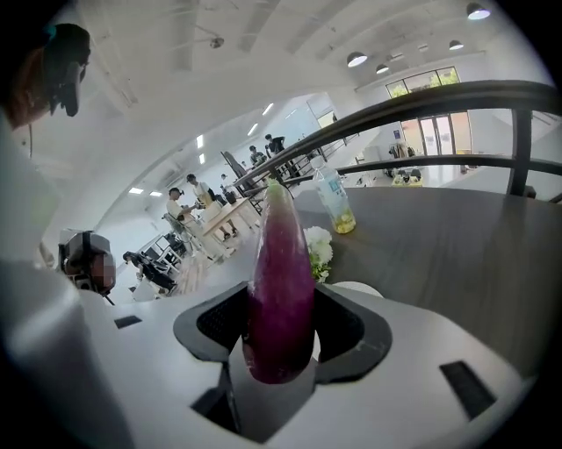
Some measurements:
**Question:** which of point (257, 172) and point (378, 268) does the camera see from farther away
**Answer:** Point (257, 172).

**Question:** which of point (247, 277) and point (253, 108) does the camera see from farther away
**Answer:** Point (253, 108).

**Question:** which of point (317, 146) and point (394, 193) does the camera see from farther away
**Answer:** Point (317, 146).

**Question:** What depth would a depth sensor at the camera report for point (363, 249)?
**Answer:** 27.6 cm.

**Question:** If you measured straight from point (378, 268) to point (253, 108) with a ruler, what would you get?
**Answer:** 359.7 cm.

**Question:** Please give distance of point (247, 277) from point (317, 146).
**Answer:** 66.7 cm.

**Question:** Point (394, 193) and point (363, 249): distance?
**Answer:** 23.5 cm.

